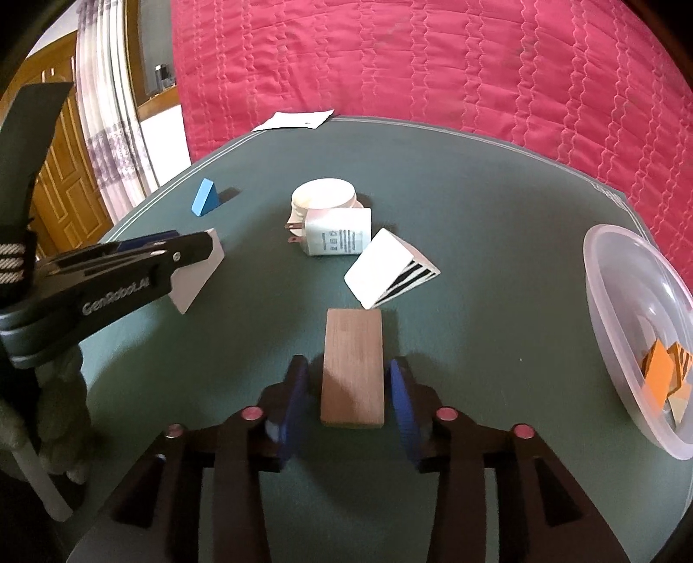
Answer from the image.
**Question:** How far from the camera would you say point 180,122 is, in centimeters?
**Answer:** 102.4 centimeters.

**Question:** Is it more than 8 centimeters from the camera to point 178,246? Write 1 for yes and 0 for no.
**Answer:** 1

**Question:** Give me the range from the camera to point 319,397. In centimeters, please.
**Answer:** 12.1 centimeters.

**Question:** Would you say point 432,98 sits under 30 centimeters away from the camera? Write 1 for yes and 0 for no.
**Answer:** 0

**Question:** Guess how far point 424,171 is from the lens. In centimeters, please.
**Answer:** 26.7 centimeters.

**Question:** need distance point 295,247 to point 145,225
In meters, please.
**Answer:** 0.216 meters.

